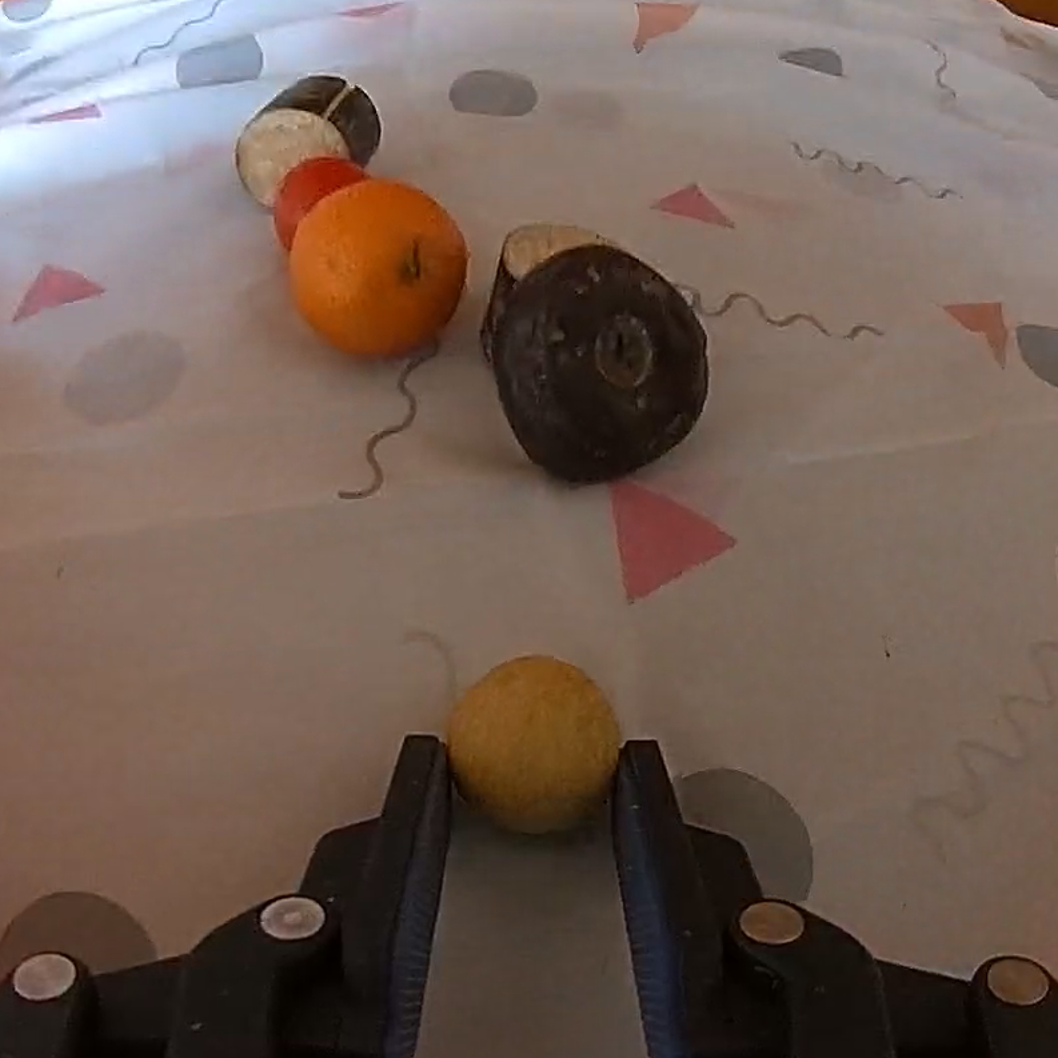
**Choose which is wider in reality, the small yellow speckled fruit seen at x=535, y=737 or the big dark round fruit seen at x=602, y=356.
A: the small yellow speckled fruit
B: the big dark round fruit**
B

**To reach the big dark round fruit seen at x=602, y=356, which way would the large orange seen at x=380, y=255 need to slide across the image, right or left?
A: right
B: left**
A

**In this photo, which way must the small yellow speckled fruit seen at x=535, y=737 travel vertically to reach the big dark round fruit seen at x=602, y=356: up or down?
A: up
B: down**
A

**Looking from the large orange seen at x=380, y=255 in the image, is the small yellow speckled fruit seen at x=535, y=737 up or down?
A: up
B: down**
B

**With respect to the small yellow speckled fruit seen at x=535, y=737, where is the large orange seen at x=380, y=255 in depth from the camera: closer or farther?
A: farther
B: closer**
A

